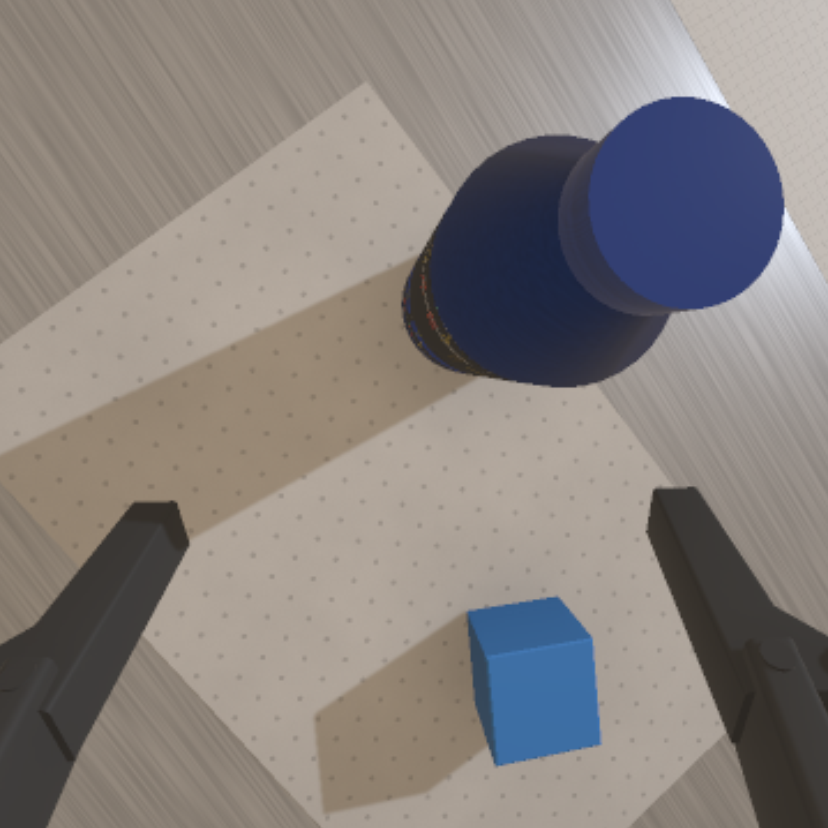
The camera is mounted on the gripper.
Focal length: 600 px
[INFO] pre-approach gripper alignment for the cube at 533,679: Right 1 inch; down 5 inches
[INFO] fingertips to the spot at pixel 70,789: 9 inches
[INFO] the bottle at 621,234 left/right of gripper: Right
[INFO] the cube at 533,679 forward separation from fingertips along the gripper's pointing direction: 2 inches
